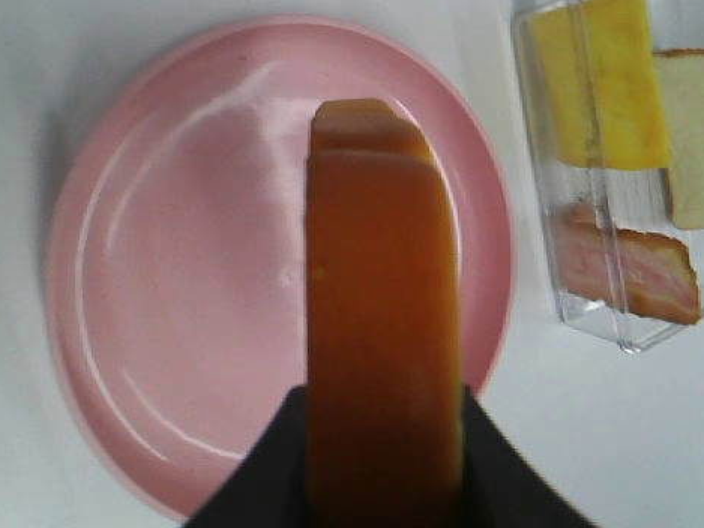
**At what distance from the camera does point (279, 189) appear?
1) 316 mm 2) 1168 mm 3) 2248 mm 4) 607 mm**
1

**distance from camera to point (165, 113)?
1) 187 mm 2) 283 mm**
2

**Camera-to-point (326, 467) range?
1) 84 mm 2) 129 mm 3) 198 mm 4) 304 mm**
1

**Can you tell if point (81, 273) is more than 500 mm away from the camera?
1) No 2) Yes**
1

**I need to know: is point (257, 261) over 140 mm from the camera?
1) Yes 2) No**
1

